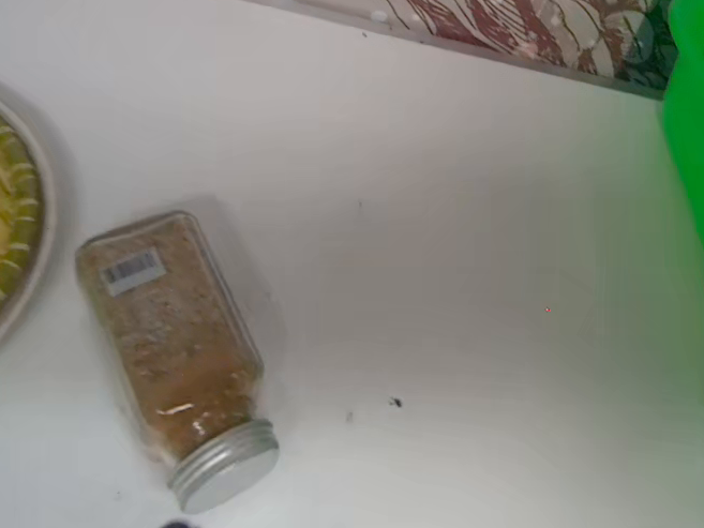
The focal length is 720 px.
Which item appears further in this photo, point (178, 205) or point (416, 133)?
point (416, 133)

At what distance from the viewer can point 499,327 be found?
422 millimetres

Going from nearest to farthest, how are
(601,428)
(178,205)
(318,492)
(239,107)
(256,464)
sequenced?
1. (256,464)
2. (318,492)
3. (601,428)
4. (178,205)
5. (239,107)

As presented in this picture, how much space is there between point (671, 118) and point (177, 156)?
34.0 cm

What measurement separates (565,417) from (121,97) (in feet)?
1.00

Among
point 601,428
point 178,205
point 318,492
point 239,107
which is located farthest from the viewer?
point 239,107

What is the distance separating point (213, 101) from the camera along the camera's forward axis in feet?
1.55

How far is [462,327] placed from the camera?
418 millimetres

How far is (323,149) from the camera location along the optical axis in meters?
0.47

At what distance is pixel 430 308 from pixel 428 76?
17.4cm

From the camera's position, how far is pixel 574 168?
0.49 m

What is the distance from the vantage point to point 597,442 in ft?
1.29

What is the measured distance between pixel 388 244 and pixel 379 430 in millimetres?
102

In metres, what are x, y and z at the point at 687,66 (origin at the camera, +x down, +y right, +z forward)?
(-0.120, 0.218, 0.429)

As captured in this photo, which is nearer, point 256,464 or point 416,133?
point 256,464

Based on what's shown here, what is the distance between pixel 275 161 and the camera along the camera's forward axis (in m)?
0.46

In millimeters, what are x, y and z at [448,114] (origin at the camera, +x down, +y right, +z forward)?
(-98, 67, 498)

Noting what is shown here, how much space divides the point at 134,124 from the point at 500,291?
0.23m

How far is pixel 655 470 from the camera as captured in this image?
1.280 ft

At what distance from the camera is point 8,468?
1.181 feet

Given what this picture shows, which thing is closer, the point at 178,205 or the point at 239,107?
the point at 178,205

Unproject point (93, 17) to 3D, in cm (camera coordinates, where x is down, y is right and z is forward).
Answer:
(-14.5, -15.3, 48.8)

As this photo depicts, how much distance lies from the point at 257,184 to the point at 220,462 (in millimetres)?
167
